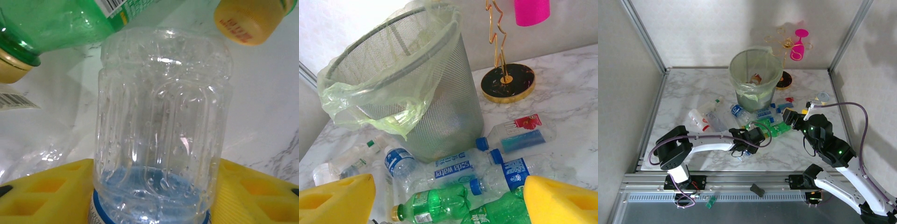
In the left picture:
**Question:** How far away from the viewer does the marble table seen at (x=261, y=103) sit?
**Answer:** 12.2cm

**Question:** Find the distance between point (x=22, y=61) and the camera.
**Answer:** 8.4cm

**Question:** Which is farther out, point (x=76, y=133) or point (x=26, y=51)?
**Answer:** point (x=76, y=133)

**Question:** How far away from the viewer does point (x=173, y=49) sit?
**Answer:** 11.3cm

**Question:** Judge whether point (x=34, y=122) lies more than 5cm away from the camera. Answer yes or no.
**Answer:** yes

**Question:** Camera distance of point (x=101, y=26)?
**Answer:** 7.9cm

